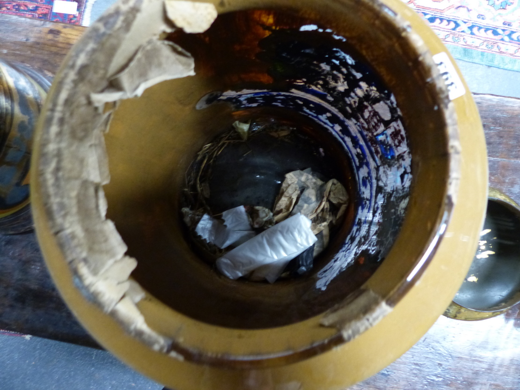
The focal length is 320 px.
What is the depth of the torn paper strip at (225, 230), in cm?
59.5
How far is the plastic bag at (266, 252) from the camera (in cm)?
54.1
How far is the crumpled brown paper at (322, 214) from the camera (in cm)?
60.3
